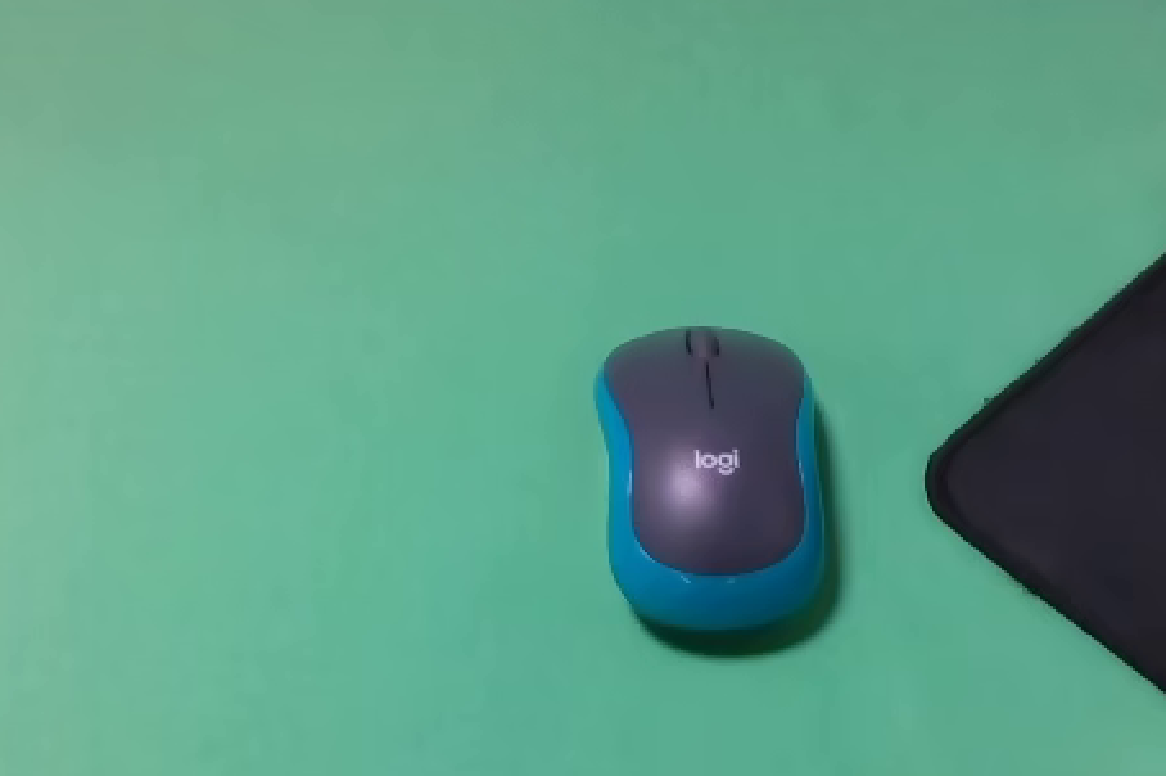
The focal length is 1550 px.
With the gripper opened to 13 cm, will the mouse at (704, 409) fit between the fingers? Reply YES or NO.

YES.

